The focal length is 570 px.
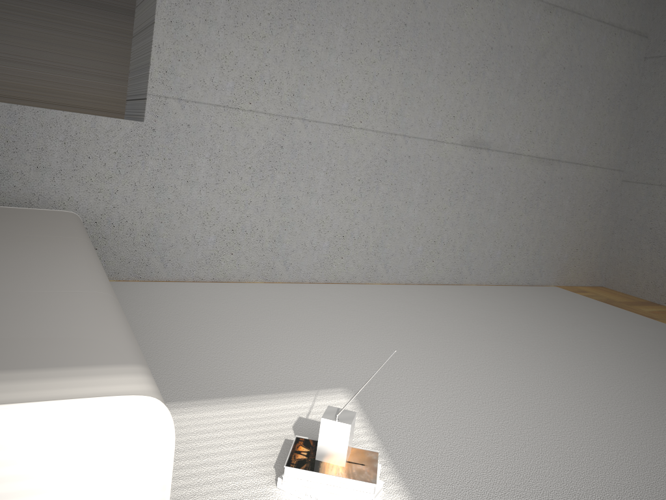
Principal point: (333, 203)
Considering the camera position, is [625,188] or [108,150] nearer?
[108,150]

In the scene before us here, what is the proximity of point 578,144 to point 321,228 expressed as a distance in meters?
2.75

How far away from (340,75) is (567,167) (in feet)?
8.32

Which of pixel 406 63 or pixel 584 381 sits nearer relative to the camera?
pixel 584 381

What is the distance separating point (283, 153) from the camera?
13.3 ft

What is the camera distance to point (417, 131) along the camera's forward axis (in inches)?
179

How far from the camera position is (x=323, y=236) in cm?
429

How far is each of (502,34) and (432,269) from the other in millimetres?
2044

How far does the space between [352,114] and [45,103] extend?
14.9 feet

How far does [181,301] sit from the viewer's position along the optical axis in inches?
133

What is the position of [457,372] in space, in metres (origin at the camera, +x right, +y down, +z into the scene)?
(0.62, 0.83, 2.85)

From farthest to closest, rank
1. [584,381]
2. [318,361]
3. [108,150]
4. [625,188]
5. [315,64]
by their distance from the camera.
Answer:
[625,188], [315,64], [108,150], [584,381], [318,361]

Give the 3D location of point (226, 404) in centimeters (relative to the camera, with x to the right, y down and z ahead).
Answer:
(-40, 76, 217)

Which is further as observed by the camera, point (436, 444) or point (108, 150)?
point (108, 150)

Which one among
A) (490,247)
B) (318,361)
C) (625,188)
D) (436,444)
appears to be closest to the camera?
(436,444)

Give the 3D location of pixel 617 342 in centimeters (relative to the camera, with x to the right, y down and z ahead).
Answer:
(189, 92, 382)

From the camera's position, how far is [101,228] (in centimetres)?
355

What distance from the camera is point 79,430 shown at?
3.19ft

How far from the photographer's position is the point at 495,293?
4828mm

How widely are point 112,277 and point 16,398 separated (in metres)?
2.81

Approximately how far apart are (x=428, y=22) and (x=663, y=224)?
2.98m

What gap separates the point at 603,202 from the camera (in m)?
5.70

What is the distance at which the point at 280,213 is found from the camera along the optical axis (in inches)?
161
